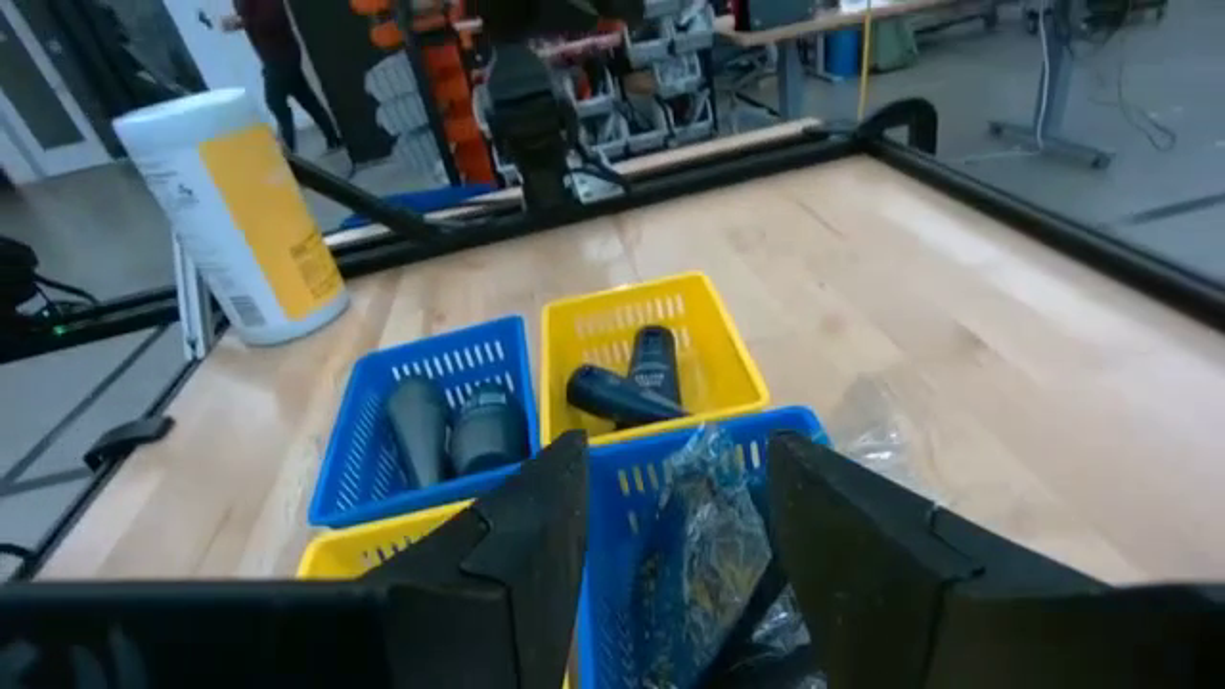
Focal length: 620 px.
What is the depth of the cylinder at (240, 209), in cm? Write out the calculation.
Actual size ≈ 10.8 cm
Edge pixels: (181, 243), (294, 179)
Size in the image = sqrt((294 - 181)^2 + (243 - 179)^2) = 130 px
Depth = focal length * actual size / size in the image = 620 * 10.8 / 130 = 51.5 cm
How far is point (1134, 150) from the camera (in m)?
2.482
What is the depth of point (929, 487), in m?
0.304
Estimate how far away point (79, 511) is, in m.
0.422
